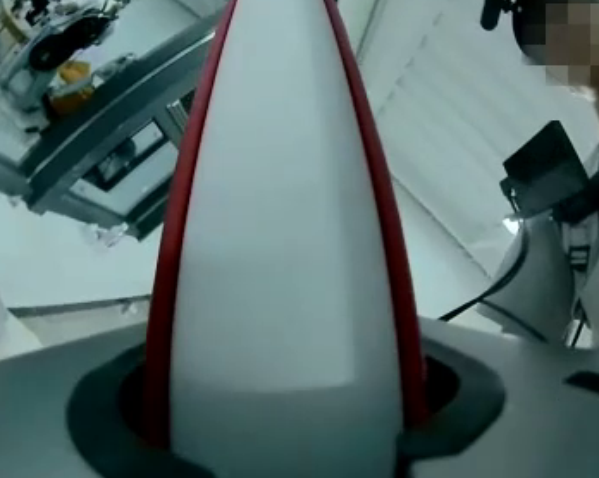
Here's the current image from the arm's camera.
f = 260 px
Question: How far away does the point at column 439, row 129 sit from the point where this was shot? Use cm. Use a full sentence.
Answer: Seen from the camera, the point at column 439, row 129 lies at a depth of 212.3cm.

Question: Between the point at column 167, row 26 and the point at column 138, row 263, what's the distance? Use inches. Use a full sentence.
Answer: The real-world distance between the point at column 167, row 26 and the point at column 138, row 263 is approximately 159.2in.

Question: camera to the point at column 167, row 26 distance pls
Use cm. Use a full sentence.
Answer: Along the camera's viewing axis, the point at column 167, row 26 is 298.7cm out.

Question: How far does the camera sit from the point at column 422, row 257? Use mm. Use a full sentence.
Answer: The point at column 422, row 257 is at a depth of 2767mm.

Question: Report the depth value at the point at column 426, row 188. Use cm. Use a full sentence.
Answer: From where the picture was taken, the point at column 426, row 188 is about 280.9cm away.

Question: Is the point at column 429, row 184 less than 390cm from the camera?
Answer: Yes.

